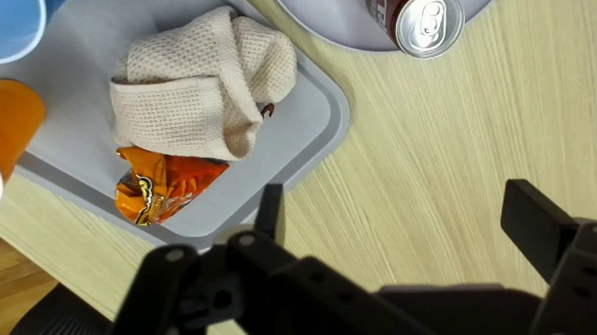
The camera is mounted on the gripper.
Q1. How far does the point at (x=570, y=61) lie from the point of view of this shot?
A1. Approximately 44.0 cm

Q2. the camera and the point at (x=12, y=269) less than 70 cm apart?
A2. No

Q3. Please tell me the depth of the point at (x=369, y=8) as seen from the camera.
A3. Approximately 37.3 cm

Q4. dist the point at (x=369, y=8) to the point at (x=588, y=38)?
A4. Approximately 25.6 cm

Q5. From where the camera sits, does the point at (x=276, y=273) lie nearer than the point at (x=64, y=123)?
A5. Yes

